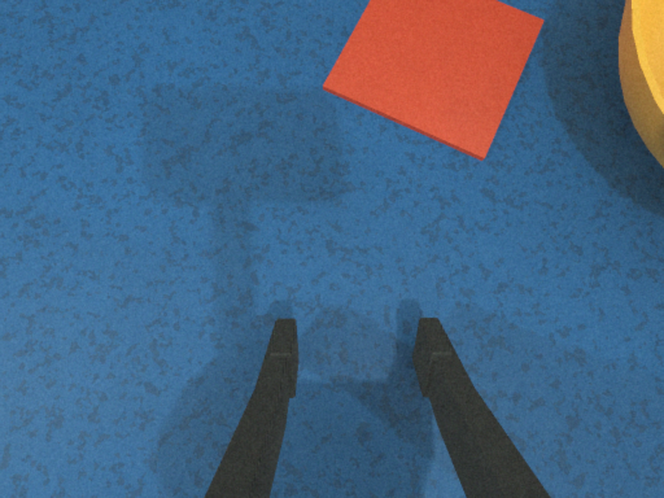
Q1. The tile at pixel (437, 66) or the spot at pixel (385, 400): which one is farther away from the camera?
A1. tile at pixel (437, 66)

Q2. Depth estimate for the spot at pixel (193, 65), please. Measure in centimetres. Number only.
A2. 15.3

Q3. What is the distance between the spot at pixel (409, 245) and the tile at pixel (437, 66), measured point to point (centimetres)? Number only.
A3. 8.7

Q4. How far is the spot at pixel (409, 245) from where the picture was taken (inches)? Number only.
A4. 5.5

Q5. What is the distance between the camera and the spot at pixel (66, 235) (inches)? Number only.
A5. 5.4

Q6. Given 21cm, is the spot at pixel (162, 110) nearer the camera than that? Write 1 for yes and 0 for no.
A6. 1

